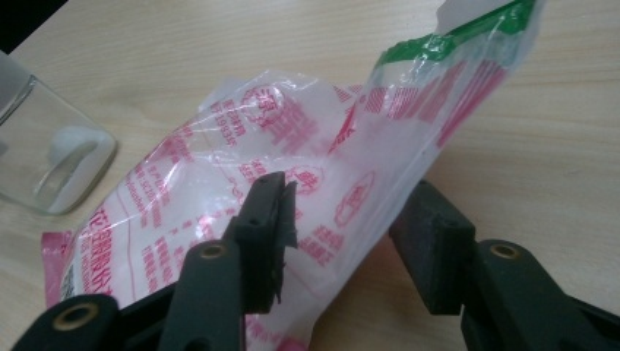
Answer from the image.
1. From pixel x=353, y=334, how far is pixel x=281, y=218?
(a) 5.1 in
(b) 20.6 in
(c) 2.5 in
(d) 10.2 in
c
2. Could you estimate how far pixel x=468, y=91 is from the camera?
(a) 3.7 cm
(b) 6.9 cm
b
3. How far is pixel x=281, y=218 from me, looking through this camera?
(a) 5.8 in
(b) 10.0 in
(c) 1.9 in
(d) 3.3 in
d
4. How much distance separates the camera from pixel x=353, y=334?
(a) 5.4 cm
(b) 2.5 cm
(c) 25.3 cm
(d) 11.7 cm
d
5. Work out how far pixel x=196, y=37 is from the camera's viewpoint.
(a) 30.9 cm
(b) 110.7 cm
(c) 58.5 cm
a
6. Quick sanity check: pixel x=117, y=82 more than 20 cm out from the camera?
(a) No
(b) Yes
b
